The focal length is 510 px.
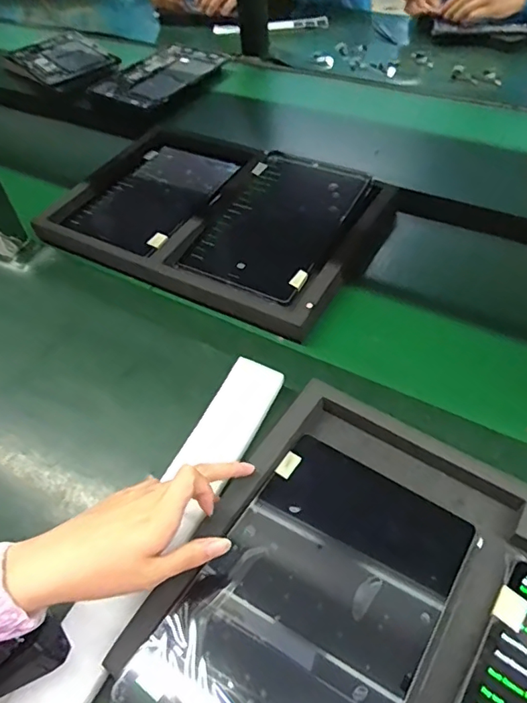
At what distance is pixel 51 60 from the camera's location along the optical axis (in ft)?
3.368

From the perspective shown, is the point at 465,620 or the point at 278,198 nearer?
the point at 465,620

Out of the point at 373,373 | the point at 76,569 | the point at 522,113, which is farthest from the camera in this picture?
the point at 522,113

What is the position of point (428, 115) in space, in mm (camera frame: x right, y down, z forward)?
(296, -422, 916)

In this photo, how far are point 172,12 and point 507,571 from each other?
49.42 inches

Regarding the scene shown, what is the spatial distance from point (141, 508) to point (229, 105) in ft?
2.675

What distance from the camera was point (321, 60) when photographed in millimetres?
1018

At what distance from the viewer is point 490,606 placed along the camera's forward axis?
15.11 inches

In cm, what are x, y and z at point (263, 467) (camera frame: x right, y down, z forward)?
(0.0, 10.2, 45.1)

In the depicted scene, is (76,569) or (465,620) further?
(465,620)

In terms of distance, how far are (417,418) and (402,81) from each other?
756 mm

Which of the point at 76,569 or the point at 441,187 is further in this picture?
the point at 441,187

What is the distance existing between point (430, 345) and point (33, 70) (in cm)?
89.5

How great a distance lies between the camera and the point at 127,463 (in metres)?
0.498

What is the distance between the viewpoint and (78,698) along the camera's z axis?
36.7 centimetres

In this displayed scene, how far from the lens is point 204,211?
2.334 feet

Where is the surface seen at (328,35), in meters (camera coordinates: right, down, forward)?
(0.140, -0.686, 1.109)

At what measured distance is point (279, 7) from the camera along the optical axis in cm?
122.9

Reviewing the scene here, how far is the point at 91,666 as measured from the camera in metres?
0.378

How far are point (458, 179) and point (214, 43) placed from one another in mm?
691

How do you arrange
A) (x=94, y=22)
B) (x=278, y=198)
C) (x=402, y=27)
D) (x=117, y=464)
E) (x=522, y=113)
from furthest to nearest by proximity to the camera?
(x=94, y=22)
(x=402, y=27)
(x=522, y=113)
(x=278, y=198)
(x=117, y=464)

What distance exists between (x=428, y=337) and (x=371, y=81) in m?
0.674

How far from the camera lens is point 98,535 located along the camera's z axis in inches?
13.86
